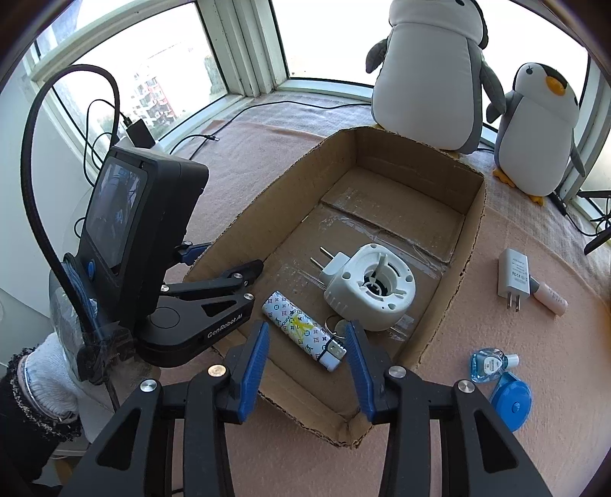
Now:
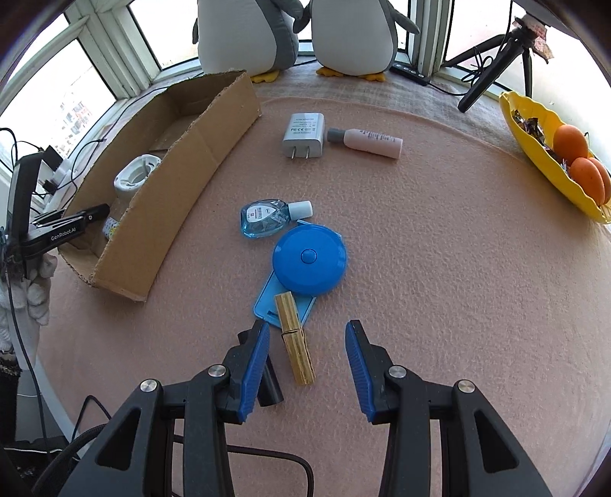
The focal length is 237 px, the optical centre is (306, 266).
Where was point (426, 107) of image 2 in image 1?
[569, 249]
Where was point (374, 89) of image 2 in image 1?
[538, 217]
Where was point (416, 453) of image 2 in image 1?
on the gripper
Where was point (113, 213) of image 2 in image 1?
[271, 279]
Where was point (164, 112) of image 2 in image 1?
[344, 155]
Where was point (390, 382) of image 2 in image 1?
on the gripper
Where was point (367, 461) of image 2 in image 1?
out of view
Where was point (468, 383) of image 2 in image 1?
on the gripper
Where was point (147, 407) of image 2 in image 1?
on the gripper
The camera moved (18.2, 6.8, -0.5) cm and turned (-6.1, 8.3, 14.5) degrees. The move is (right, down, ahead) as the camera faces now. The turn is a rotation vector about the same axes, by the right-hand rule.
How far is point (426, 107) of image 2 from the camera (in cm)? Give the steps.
Same point in image 1: (569, 249)
Lens distortion: too large to triangulate
Depth: about 22.7 cm
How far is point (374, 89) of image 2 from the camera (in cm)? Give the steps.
Same point in image 1: (538, 217)
Lens distortion: too large to triangulate
Depth: about 24.8 cm
